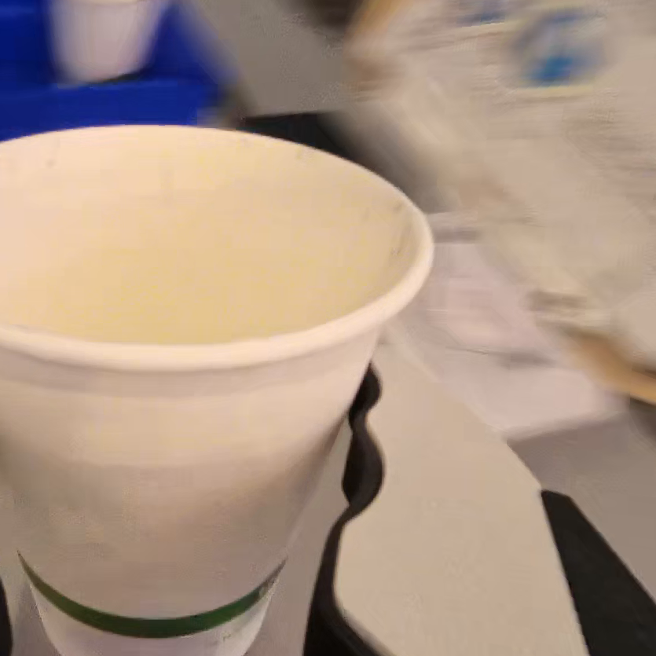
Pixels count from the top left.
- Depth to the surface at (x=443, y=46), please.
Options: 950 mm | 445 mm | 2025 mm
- 445 mm
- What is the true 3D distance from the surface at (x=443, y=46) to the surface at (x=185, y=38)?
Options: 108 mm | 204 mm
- 204 mm
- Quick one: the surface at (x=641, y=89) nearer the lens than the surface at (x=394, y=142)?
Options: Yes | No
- Yes
